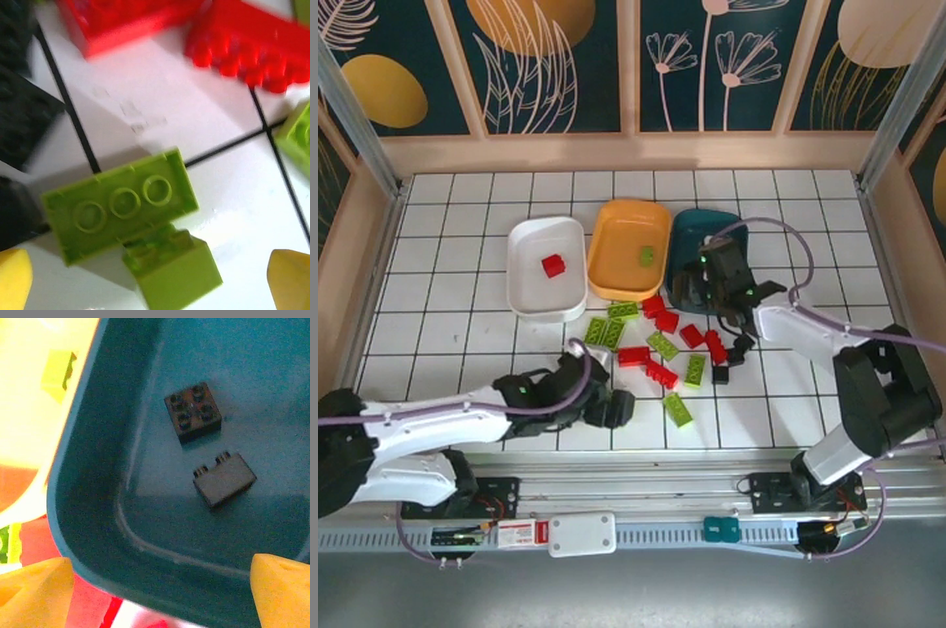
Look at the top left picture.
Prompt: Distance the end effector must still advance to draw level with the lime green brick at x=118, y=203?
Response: Around 3.1 cm forward.

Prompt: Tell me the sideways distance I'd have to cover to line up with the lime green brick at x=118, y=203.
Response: Just about 1.3 cm to the left.

